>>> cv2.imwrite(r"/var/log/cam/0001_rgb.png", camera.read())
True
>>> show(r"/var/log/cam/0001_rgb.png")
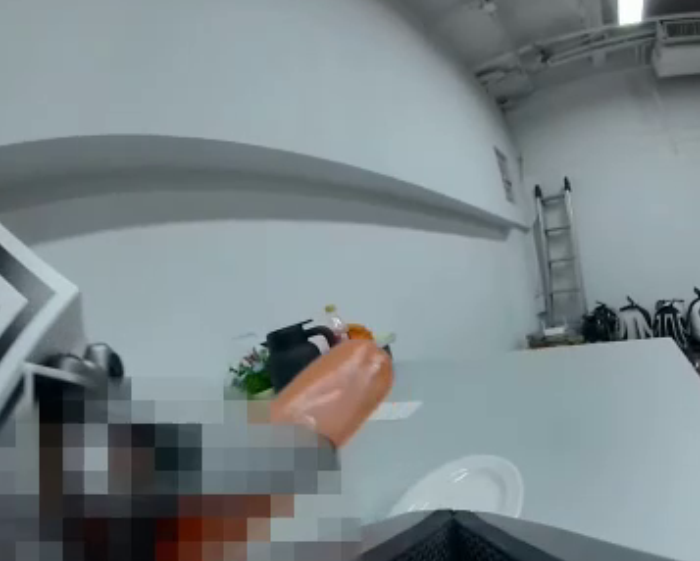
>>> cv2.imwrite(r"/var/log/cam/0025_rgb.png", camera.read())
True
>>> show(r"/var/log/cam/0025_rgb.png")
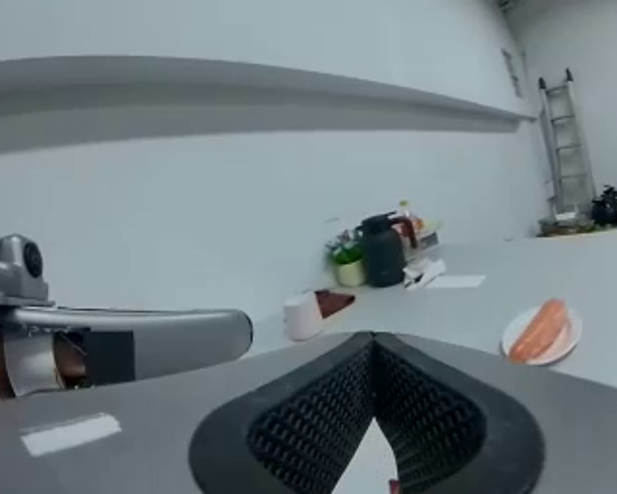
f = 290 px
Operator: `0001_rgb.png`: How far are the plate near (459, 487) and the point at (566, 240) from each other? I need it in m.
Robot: Roughly 3.17 m in a straight line.
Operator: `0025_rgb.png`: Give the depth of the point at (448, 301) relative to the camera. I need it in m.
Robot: Approximately 0.63 m.
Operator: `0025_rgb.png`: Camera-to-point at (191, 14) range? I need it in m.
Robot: About 0.62 m.
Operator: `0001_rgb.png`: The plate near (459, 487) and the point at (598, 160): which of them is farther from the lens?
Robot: I'd go with the point at (598, 160).
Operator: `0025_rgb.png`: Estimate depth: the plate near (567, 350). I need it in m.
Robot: 0.31 m.
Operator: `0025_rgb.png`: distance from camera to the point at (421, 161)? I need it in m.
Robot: Maybe 1.32 m.
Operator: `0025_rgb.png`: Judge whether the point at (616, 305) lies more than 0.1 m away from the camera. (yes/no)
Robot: Yes.
